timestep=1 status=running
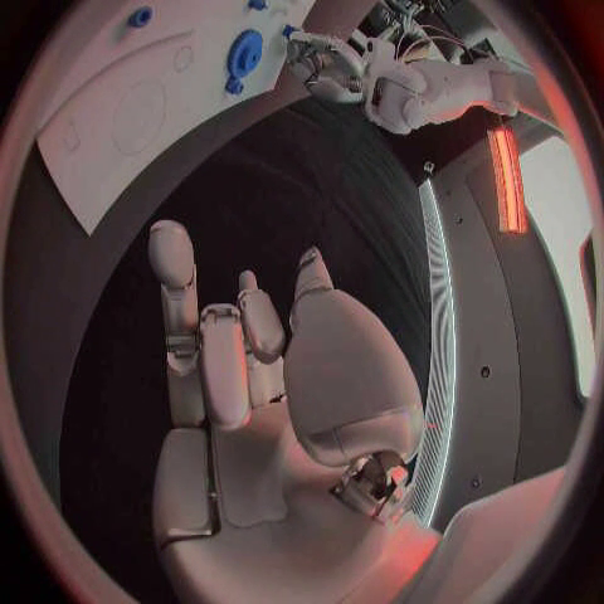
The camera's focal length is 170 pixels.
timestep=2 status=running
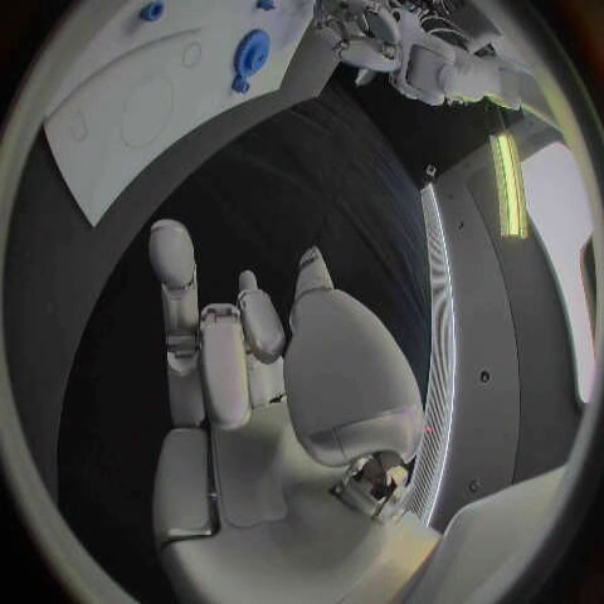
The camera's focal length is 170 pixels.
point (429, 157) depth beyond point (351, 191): 61.0cm
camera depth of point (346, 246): 90.9cm
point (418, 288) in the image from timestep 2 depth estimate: 119.3cm
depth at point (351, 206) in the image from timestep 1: 100.3cm
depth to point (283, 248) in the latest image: 74.3cm
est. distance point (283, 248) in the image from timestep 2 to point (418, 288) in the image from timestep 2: 116.0cm
